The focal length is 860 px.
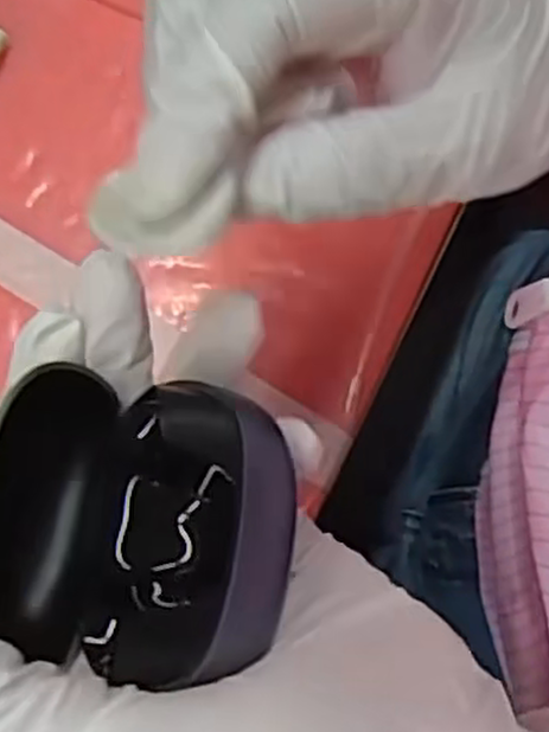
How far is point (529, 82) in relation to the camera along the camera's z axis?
17.5cm

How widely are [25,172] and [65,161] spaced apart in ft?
0.048

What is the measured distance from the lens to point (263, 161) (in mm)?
161

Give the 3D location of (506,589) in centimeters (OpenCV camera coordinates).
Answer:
(7.4, 7.0, 28.7)

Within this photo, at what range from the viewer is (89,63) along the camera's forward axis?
303mm

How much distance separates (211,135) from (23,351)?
65 mm

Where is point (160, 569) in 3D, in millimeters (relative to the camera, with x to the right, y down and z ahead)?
(-22, 39, 172)

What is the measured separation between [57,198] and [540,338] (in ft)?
0.553

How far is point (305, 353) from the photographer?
0.935 feet

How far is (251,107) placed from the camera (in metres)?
0.147

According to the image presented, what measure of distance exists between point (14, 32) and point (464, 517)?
0.260m

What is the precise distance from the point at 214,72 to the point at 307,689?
10.9 cm

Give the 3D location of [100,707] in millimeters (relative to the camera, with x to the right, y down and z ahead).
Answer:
(-29, 57, 152)

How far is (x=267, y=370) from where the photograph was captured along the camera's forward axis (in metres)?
0.284

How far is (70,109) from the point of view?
0.300 metres

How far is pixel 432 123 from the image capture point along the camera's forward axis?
16.4cm

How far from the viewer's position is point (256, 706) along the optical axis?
0.156 m
